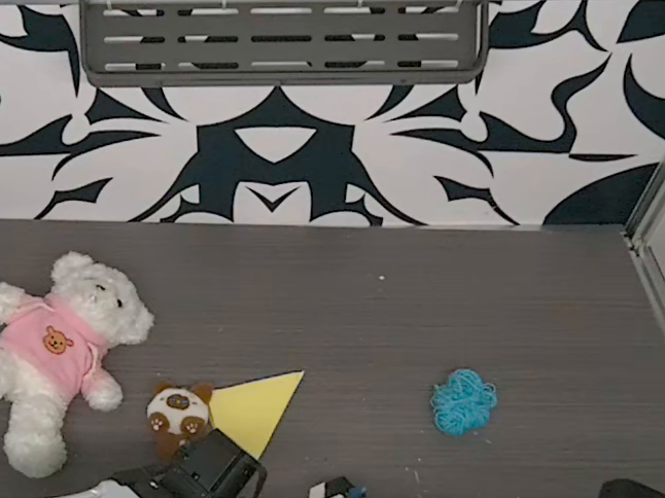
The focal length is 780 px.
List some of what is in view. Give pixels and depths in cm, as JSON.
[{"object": "turquoise yarn ball", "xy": [462, 404], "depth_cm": 99.9}]
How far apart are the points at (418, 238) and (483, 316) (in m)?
0.19
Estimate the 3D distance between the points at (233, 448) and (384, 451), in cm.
33.9
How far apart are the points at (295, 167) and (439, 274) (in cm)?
27.4
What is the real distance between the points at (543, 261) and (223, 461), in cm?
77.5
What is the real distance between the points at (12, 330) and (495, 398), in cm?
63.1
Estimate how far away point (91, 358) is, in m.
1.00
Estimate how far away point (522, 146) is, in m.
1.16
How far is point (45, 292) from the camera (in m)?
1.04
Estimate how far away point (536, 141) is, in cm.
114.9
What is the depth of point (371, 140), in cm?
114.4
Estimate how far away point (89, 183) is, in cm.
119.8
